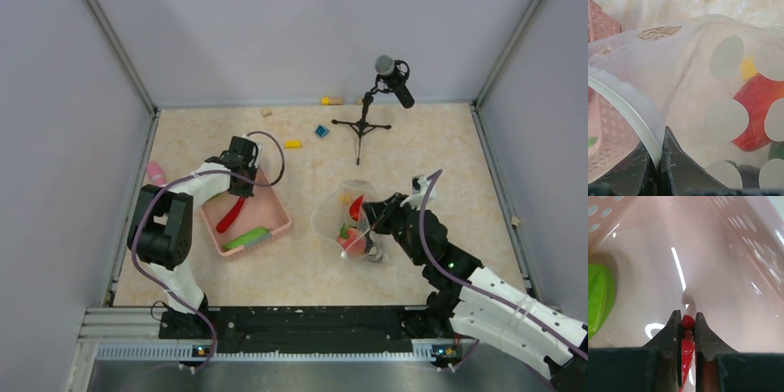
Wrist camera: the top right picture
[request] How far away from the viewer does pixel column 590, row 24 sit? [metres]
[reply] 0.439 meters
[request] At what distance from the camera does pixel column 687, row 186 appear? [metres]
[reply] 0.076 meters
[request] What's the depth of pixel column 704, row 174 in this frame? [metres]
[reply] 0.086 meters
